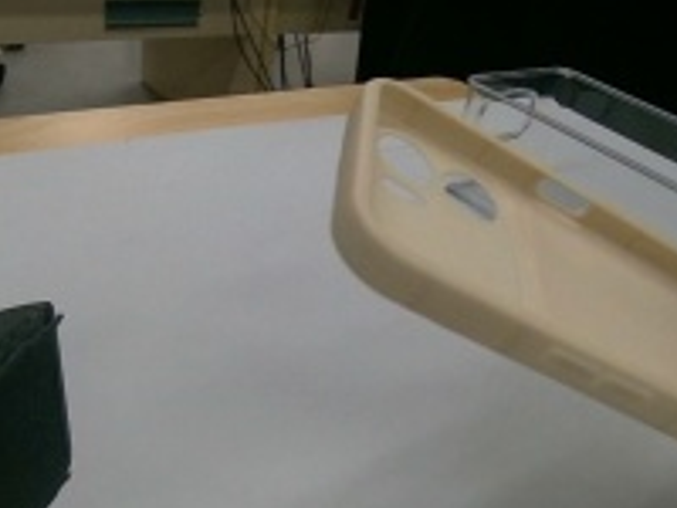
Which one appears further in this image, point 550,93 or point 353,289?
point 550,93

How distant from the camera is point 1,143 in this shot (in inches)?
18.45

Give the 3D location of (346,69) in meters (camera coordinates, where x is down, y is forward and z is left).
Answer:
(-0.479, 1.935, -0.022)

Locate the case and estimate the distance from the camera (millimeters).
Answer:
(529, 262), 197 millimeters

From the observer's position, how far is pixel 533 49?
1384mm

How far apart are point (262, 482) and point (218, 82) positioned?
1738 mm

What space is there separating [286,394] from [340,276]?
94mm

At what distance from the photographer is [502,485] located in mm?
265

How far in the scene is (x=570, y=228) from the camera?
22.4 cm

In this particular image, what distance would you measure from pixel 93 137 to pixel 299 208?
0.566 feet

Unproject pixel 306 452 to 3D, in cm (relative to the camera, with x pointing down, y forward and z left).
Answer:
(7.2, 26.4, 1.2)

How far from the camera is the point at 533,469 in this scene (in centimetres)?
27.6

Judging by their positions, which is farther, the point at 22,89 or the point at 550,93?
the point at 22,89

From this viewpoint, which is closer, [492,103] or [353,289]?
[353,289]

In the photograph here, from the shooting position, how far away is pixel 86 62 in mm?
2268

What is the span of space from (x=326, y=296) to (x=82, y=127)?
0.851 feet

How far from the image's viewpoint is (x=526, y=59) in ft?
4.585

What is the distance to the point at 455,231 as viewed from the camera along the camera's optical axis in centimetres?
19.1
